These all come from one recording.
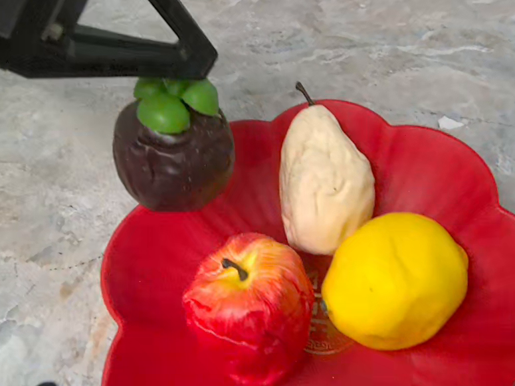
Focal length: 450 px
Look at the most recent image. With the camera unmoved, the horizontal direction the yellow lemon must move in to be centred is left.
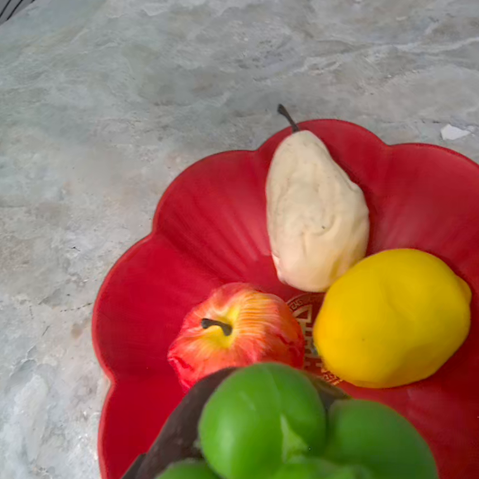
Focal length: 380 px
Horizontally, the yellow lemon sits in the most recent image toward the right.
